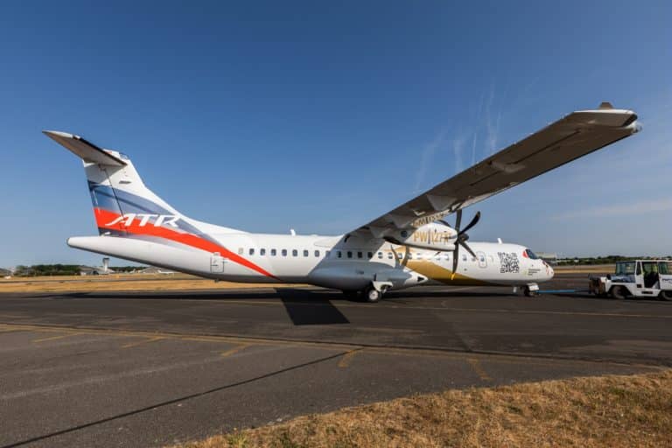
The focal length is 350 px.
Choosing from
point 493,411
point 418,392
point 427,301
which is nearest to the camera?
point 493,411

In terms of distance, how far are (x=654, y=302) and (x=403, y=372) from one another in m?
18.9

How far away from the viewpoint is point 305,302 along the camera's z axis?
1680 cm

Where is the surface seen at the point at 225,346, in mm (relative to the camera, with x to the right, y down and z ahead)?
(-2369, 2632, 7594)

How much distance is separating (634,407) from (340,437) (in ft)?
11.1

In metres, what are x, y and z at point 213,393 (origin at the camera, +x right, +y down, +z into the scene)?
(-1.66, 2.28, 4.79)

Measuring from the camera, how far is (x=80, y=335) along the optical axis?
350 inches

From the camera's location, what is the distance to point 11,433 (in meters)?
3.69

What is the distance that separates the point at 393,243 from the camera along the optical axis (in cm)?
1792

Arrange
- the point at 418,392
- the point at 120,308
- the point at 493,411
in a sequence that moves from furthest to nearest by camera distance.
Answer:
the point at 120,308, the point at 418,392, the point at 493,411

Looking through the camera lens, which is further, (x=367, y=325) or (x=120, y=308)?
(x=120, y=308)

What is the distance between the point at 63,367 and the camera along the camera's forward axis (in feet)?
19.9

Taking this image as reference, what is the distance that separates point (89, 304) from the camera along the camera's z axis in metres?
16.0

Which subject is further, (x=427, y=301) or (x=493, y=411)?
(x=427, y=301)

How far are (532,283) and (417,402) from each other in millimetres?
19263

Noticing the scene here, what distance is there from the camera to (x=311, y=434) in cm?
341

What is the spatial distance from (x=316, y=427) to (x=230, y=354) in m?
3.85

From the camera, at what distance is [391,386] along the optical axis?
5.04 meters

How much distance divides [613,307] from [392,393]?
15.1 meters

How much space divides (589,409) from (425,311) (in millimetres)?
9991

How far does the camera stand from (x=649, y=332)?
9188 mm

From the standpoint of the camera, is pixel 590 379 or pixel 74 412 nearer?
pixel 74 412

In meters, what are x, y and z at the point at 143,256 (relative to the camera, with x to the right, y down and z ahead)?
(-8.49, 1.45, 15.69)
